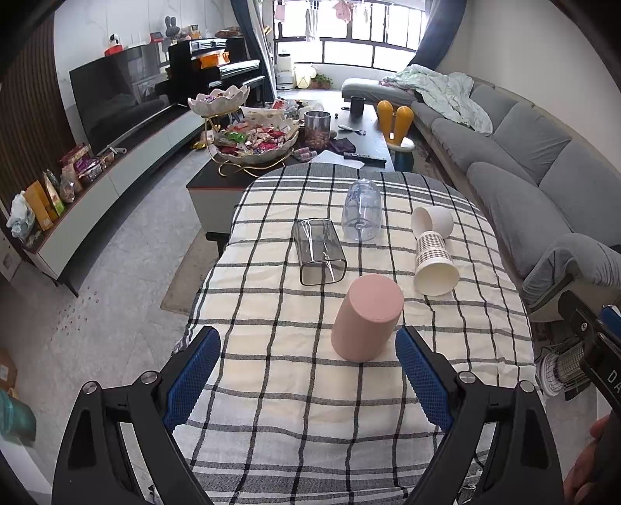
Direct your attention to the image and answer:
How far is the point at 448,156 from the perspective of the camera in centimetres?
126.5

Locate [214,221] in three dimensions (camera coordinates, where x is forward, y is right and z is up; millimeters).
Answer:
(822, -341, 156)

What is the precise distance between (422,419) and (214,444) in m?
0.260

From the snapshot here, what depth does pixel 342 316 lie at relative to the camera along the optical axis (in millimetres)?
249

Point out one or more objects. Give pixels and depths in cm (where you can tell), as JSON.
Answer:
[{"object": "clear plastic cup", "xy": [361, 211]}, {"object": "patterned paper cup", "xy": [434, 263], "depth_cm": 30.9}, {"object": "TV", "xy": [116, 93]}, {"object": "pink cup", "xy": [365, 316], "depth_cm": 21.7}, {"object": "dark coffee table", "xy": [365, 140], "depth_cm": 94.2}, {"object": "checked tablecloth", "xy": [291, 388], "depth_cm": 26.7}]

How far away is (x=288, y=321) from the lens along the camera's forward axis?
327 mm

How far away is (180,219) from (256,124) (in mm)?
759

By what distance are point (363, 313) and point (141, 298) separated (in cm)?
107.0

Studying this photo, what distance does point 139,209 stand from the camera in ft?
4.320

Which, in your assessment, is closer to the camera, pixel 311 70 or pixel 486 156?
pixel 486 156

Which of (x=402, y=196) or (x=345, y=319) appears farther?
(x=402, y=196)

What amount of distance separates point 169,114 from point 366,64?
3854 millimetres

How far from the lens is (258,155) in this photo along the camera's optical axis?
2.085 ft

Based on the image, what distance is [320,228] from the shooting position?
0.360 meters

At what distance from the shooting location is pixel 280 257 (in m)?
0.398

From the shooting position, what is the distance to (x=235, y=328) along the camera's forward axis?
0.317 m

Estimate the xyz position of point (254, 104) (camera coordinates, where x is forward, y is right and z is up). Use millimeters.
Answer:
(2715, -732, 2205)
